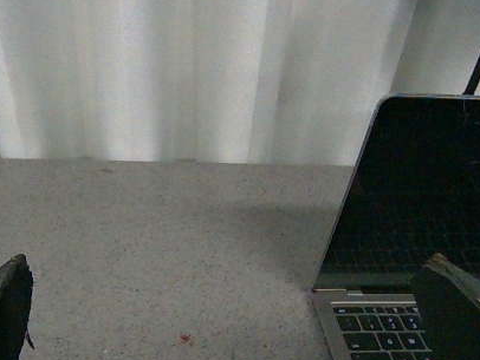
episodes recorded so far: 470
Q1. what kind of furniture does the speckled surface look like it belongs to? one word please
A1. table

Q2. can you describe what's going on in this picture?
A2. an open laptop with a dark screen sits at the right side of a speckled grey surface, with part of its keyboard showing. a pale, softly folded curtain hangs behind it, and dark gripper fingers poke in at the lower corners. the rest of the surface is mostly bare, apart from a small reddish mark near the front.

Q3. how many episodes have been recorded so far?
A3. 470 episodes

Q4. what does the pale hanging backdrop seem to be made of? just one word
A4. fabric

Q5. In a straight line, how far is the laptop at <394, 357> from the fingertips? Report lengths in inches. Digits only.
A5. 13.5

